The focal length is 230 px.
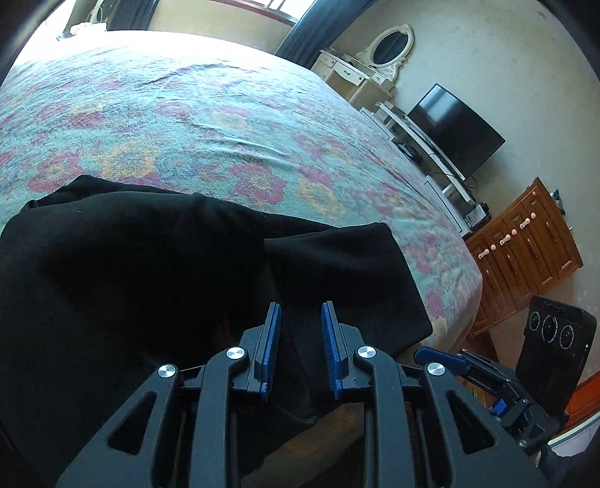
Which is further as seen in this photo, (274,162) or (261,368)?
(274,162)

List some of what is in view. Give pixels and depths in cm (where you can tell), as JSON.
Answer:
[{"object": "wooden cabinet", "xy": [525, 248]}, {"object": "bedspread", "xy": [225, 124], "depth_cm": 31.4}, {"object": "pants", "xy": [150, 270]}, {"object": "television", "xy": [458, 131], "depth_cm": 132.6}]

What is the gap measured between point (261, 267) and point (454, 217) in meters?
1.664

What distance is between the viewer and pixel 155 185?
0.186m

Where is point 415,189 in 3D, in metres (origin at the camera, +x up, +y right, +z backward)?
(0.189, 0.361, -0.638)

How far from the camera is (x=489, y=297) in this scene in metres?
1.110

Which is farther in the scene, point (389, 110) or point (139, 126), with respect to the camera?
point (389, 110)

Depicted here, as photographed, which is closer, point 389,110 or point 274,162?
point 274,162

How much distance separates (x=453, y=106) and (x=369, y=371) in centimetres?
214.9

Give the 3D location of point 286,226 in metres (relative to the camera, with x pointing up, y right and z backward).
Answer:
(0.021, -0.013, -0.213)

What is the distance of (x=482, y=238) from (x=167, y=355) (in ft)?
5.631

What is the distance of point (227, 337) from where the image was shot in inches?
5.02

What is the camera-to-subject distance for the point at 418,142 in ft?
5.015

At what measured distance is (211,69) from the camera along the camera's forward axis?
455 millimetres

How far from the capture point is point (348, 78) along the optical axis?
191.2 cm

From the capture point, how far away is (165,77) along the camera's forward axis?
1.050ft

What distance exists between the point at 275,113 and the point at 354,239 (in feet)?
1.227

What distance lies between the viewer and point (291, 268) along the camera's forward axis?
0.508 feet
